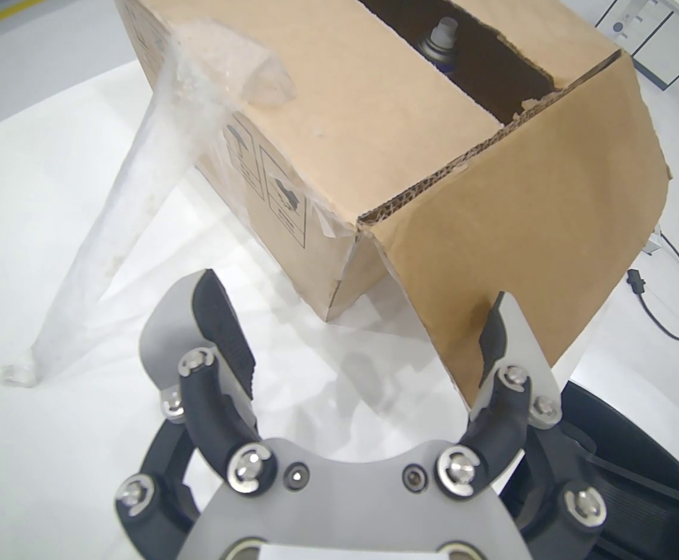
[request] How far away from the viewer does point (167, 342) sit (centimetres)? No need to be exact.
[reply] 9 cm
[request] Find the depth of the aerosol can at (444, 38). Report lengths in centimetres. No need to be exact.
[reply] 25 cm
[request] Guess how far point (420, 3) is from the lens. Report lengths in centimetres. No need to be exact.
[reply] 27 cm
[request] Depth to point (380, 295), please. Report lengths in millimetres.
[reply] 267 mm
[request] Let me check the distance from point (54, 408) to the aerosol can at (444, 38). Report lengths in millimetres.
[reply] 453 mm
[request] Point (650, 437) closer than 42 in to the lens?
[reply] Yes
